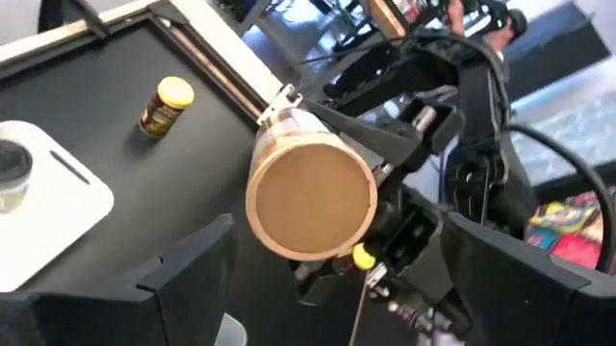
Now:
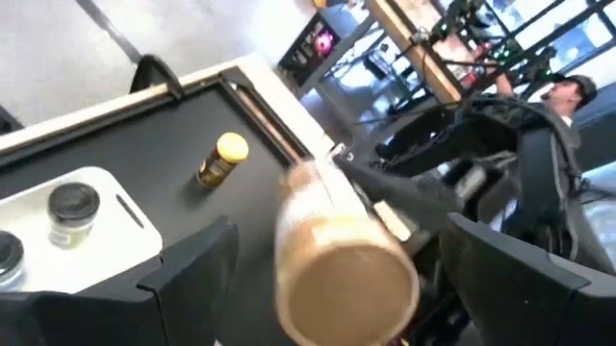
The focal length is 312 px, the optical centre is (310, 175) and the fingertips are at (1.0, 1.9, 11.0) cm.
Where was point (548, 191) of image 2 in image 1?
[484, 124]
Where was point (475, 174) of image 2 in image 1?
[428, 112]
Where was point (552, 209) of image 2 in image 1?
[489, 140]
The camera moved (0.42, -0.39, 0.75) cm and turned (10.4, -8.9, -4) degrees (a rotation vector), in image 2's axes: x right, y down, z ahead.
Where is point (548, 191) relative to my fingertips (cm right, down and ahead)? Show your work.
Same point in image 1: (484, 124)
Lens distortion: small
With the camera's turn undone = (484, 124) rotated by (-10.4, 8.9, 4) degrees = (553, 194)
Shift in x = 553 − 548 = 5 px, too small to triangulate
Depth ≈ 25.4 cm
Right of the camera ≈ 19.6 cm
Down from the camera ≈ 1.3 cm
From the fingertips = (right, down, depth) − fingertips = (19.6, 1.3, 25.4) − (1.0, 1.9, 11.0) = (18.6, -0.6, 14.4) cm
Is that point where the fingertips would close? no
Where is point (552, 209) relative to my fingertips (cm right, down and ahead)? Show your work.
Same point in image 1: (489, 140)
Lens distortion: small
With the camera's turn undone = (489, 140) rotated by (-10.4, 8.9, 4) degrees = (561, 212)
Shift in x = 561 − 552 = 9 px, too small to triangulate
Depth ≈ 23.7 cm
Right of the camera ≈ 18.6 cm
Down from the camera ≈ 2.6 cm
From the fingertips = (right, down, depth) − fingertips = (18.6, 2.6, 23.7) − (1.0, 1.9, 11.0) = (17.6, 0.7, 12.7) cm
Is that point where the fingertips would close? no
